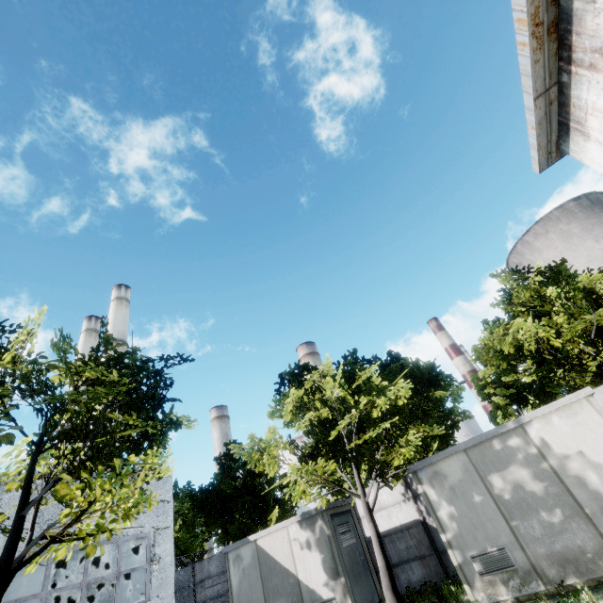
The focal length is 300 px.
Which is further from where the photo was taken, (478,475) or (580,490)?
(478,475)

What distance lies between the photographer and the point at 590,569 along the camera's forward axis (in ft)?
22.6

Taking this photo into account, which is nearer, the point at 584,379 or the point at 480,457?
the point at 480,457

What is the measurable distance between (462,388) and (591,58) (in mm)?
14027

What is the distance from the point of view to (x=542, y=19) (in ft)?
23.2

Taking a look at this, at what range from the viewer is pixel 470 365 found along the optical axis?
7094 centimetres

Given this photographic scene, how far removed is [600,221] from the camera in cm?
6450

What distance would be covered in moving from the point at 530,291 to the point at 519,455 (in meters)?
6.59

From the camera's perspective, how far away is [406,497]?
1280 cm

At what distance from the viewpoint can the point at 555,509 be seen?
24.8 ft

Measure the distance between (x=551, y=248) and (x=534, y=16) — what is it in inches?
3178

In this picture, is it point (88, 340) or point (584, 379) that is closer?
point (584, 379)

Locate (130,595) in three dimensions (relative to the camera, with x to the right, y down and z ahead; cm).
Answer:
(-858, 1478, 1513)

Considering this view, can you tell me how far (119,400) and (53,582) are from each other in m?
20.6

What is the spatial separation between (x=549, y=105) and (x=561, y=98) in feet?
0.88

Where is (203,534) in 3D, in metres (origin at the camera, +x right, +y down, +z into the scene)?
(-7.75, 18.54, 23.97)

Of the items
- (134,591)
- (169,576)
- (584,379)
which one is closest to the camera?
(584,379)

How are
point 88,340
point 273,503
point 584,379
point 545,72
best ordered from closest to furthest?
1. point 545,72
2. point 584,379
3. point 273,503
4. point 88,340

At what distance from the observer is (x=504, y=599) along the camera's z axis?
7.52 meters

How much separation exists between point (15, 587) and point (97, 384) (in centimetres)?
2765

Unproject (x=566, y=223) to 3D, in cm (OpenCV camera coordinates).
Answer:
(5910, -1732, 6719)

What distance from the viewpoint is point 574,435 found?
25.7ft

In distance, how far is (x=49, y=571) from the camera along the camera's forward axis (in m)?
11.3
